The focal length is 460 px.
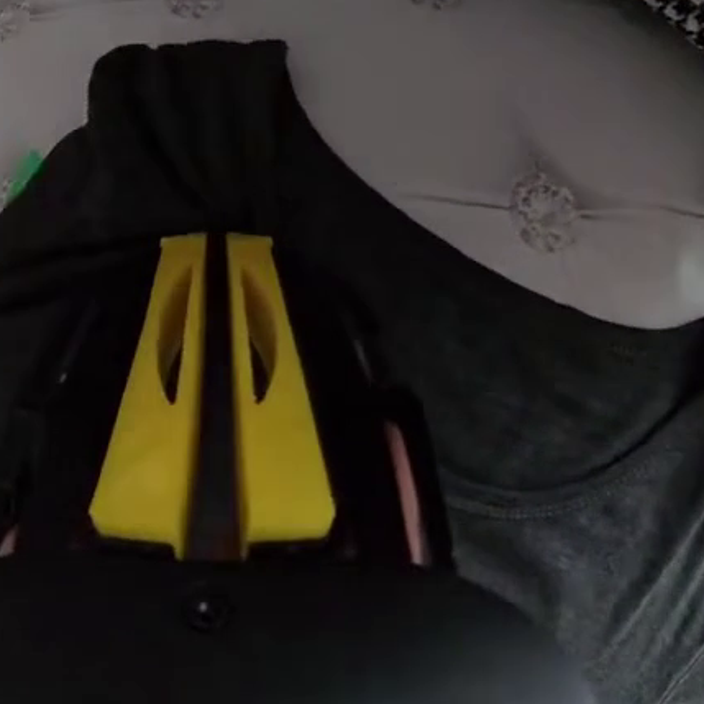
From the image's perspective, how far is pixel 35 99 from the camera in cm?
18.4

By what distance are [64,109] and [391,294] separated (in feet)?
0.64

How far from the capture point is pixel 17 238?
0.17 metres

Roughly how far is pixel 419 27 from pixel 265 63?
90 millimetres

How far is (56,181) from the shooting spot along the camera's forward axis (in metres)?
0.17

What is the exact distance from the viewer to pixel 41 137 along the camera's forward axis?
0.19 m

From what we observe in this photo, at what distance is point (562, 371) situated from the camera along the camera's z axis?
212 mm

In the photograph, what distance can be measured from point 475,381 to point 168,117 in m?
0.18

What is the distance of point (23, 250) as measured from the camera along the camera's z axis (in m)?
0.17

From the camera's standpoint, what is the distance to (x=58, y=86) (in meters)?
0.19

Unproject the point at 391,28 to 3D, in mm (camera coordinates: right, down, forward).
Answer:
(32, -162, 205)

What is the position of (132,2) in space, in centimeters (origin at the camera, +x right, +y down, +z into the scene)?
(-11.3, -19.8, 18.8)

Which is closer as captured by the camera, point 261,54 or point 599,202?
point 261,54

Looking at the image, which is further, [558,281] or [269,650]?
[558,281]

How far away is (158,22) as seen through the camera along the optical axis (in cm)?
19.1

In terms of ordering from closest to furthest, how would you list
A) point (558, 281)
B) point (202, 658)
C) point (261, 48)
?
point (202, 658) < point (261, 48) < point (558, 281)

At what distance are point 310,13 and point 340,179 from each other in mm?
98

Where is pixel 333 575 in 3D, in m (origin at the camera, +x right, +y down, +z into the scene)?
(-0.001, 0.028, 0.057)

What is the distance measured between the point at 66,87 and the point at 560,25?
0.29m

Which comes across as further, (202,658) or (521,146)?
(521,146)

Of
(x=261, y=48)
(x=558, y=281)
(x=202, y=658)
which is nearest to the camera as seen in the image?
(x=202, y=658)

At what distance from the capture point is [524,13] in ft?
0.69

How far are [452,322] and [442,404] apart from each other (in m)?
0.04
